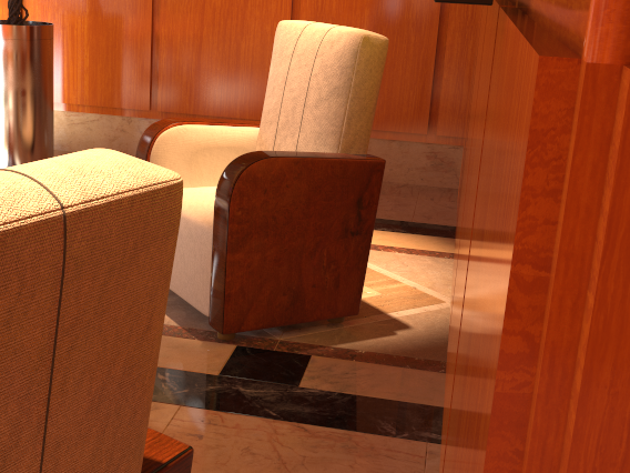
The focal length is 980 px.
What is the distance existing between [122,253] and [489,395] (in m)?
0.47

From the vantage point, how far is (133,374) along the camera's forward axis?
3.39 ft

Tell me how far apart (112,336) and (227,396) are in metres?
1.77

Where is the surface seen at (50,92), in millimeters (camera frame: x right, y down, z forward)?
(-1409, -766, 5154)

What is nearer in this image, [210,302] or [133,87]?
[210,302]

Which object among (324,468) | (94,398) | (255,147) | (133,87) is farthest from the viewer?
(133,87)

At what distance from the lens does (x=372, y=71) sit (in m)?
3.18

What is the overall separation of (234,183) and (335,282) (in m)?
0.53

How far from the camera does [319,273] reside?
125 inches

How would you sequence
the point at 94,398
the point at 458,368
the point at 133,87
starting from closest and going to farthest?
the point at 94,398 → the point at 458,368 → the point at 133,87

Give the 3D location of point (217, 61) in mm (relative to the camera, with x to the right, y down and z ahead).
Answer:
(-551, -989, 5550)

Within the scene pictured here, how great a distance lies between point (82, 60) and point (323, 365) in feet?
11.0

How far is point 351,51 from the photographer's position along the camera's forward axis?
3.16 meters

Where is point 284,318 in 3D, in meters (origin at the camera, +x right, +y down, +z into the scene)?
(-0.10, 0.26, 3.15)

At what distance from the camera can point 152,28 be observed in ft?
18.3

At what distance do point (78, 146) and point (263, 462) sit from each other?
387cm

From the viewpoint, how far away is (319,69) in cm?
327

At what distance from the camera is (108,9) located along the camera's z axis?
18.3 ft

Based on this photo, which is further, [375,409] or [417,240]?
[417,240]

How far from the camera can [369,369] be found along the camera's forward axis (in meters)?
2.98

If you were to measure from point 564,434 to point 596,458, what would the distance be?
0.09 feet

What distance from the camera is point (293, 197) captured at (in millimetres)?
3044

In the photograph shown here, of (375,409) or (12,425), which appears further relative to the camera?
(375,409)
